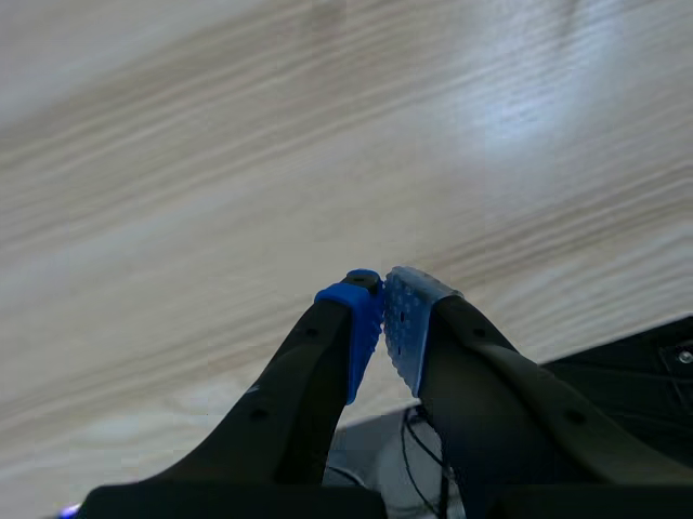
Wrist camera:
At what distance from the camera does the point at 348,102 appear (millimetres)? A rough figure will do. Use a full sentence. The camera is separated from the point at 348,102 by 193 millimeters.
At what distance from the camera does the point at 340,32 appear (millimetres)? A rough figure will do. Use a full sentence. The camera is separated from the point at 340,32 by 197 millimeters.
At what distance from the camera does the point at 358,164 appear (millimetres)? A rough figure will do. Use a full sentence. The camera is separated from the point at 358,164 by 189 millimeters.
At what distance from the camera does the point at 151,436 appear (millimetres)? A rough figure will do. Use a full sentence. The camera is separated from the point at 151,436 by 193 millimeters.
At what distance from the camera does the point at 663,347 appear (millimetres)? A rough figure will do. Use a full sentence. The camera is separated from the point at 663,347 by 358 millimeters.
At what distance from the camera does the point at 449,322 appear (millimetres)? A rough figure will do. Use a full sentence. The camera is separated from the point at 449,322 by 93 millimeters.
